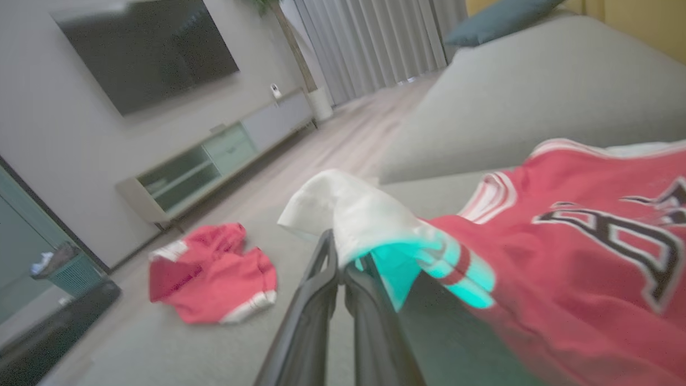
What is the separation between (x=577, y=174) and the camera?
249 mm

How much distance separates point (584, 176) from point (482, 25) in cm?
144.3

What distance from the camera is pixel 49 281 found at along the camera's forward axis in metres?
1.573

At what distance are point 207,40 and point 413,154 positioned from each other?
2.781 metres

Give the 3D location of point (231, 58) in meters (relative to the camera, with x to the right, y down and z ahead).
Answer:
(-1.104, -1.333, 2.783)

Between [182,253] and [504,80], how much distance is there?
0.750 m

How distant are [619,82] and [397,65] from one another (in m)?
3.484

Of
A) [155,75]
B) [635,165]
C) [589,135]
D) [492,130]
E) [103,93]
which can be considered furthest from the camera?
[155,75]

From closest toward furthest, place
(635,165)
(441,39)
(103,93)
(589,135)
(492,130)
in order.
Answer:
(635,165), (589,135), (492,130), (103,93), (441,39)

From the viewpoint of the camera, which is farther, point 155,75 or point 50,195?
point 155,75

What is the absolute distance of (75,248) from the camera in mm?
1697

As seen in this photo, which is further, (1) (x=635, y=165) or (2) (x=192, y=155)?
(2) (x=192, y=155)

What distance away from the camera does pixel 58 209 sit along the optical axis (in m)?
1.672

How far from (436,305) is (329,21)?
13.801 feet

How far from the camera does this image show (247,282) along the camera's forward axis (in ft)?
1.068

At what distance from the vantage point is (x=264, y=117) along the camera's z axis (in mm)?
2666

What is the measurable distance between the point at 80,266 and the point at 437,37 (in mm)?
3925

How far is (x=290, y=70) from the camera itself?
3540mm

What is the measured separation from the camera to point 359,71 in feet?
12.700

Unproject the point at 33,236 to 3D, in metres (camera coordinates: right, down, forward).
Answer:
(-1.948, 0.268, 1.584)

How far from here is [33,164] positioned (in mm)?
1596

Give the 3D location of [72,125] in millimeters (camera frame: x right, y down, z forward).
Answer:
(-1815, -458, 1776)

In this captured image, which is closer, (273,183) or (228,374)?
(228,374)
